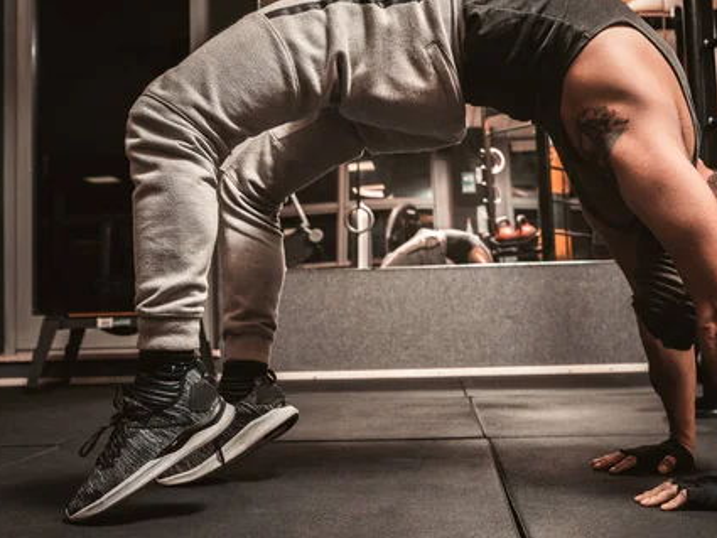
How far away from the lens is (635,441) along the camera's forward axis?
1.84m

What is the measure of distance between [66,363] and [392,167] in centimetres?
196

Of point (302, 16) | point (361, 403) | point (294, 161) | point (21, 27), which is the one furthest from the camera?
point (21, 27)

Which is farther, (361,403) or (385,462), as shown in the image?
(361,403)

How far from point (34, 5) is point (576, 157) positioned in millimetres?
4295

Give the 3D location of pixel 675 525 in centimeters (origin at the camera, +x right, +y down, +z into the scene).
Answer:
(47, 38, 108)

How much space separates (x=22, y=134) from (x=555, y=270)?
313 centimetres

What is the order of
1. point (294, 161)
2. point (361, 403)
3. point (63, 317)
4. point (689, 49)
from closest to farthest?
1. point (294, 161)
2. point (689, 49)
3. point (361, 403)
4. point (63, 317)

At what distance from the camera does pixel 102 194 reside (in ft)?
14.9

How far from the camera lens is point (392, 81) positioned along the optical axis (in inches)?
49.9

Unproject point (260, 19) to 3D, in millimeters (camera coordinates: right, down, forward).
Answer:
(-165, -425, 1286)

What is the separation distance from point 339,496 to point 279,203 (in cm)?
60

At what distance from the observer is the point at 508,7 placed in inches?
48.9

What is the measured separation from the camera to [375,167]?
4.17 m

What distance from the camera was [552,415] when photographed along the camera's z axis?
2330 mm

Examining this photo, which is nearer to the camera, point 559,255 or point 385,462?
point 385,462

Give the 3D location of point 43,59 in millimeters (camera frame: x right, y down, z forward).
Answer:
(-1915, -1276, 4708)

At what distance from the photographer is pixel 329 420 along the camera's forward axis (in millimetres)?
2402

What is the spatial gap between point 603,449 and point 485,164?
252 centimetres

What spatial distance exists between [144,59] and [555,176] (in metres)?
2.57

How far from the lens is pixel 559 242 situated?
12.8ft

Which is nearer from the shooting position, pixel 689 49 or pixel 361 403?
pixel 689 49

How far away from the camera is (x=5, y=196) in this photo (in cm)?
441
